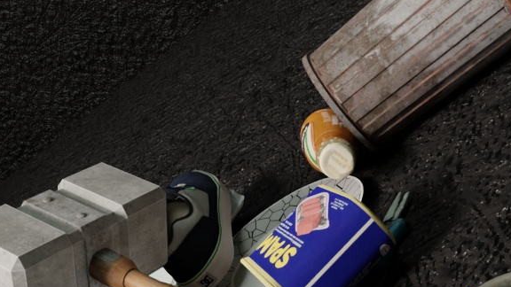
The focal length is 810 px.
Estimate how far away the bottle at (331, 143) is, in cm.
81.6
